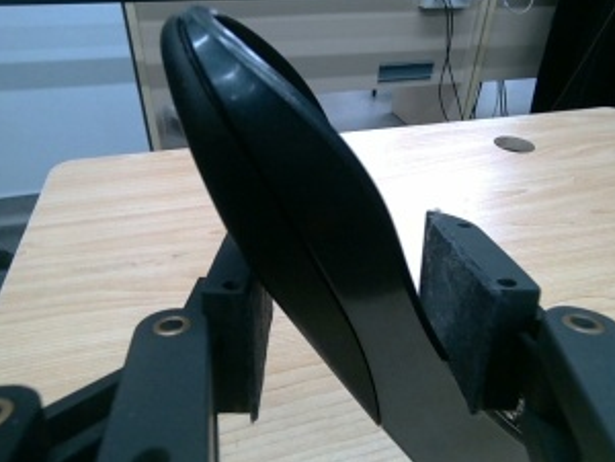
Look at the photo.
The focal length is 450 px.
I'd like to know the distance between the spot at pixel column 529, row 9 and the spot at pixel column 384, row 233. (in cm) Digits only.
186

Please compare the spot at pixel column 208, row 235 and the spot at pixel column 208, row 126 and say which is nearer to the camera.
spot at pixel column 208, row 126

What's the 3D distance the spot at pixel column 208, row 235 to the spot at pixel column 208, row 126, in cm? Digits only.
34

The spot at pixel column 113, row 130 or the spot at pixel column 259, row 218, which one's closer?
spot at pixel column 259, row 218

depth of the spot at pixel column 529, row 9 relative to the spot at pixel column 273, row 231, how much more
(in cm) Digits only.
150

How far into the scene is the spot at pixel column 384, row 233, counting from the camera, in cm? Digits only.
7

